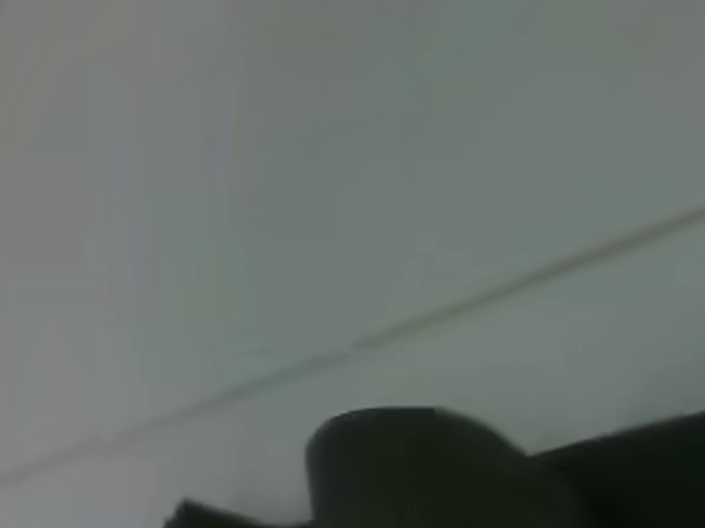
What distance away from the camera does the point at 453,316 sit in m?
0.48

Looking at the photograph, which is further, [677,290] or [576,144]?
[576,144]

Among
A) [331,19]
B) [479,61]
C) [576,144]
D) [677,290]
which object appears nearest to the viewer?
[677,290]

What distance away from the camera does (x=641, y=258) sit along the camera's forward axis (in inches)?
16.65

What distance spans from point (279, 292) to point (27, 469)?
158 mm

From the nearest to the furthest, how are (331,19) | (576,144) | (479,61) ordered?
(576,144)
(479,61)
(331,19)

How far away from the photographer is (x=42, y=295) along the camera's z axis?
74.6 cm

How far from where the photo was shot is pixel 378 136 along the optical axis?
1.878ft

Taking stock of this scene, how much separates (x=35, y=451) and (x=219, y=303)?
118mm

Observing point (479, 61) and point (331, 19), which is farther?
point (331, 19)

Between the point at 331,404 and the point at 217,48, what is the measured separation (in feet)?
0.91

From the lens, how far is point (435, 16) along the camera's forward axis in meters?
0.59

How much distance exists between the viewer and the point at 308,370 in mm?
527

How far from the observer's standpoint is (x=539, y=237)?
463 mm

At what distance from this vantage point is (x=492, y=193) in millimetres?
495

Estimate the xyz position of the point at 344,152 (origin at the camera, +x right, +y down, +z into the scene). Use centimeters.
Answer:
(-0.3, -4.2, 58.8)

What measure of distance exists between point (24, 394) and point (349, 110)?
0.686 feet

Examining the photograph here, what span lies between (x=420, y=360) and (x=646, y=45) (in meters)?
0.12

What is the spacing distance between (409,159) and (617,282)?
0.457 feet

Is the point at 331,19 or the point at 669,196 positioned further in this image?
the point at 331,19

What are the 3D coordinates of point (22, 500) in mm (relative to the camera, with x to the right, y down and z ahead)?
(-134, 96, 648)

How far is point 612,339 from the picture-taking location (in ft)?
1.36

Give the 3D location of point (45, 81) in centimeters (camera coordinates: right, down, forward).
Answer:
(-17.2, -10.2, 90.6)
